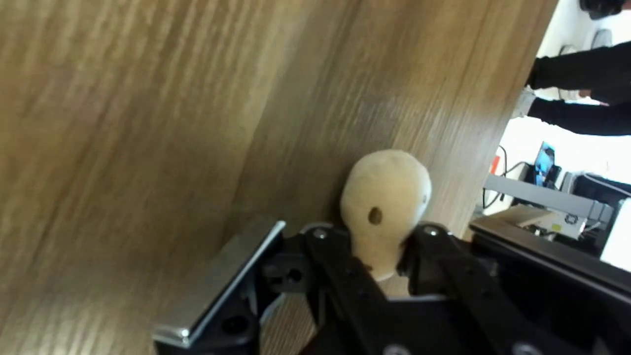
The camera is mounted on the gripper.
In this picture, how far from the camera is the cookie plush toy @ 387,190?
13.8 centimetres
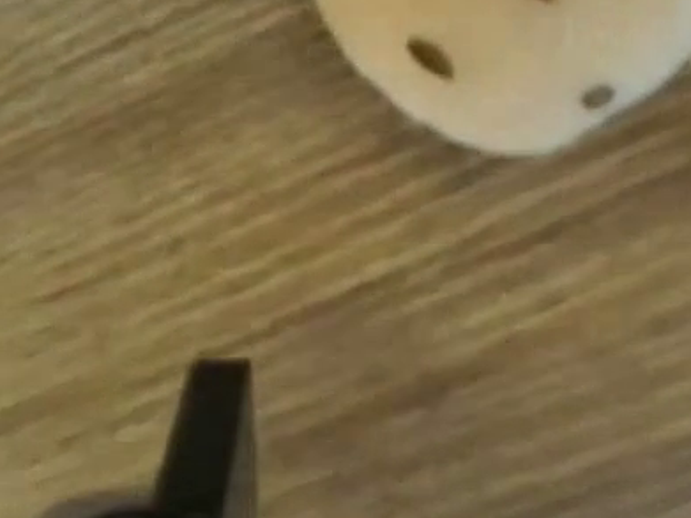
In this picture, how far from the camera is pixel 674,492?
22.3 centimetres
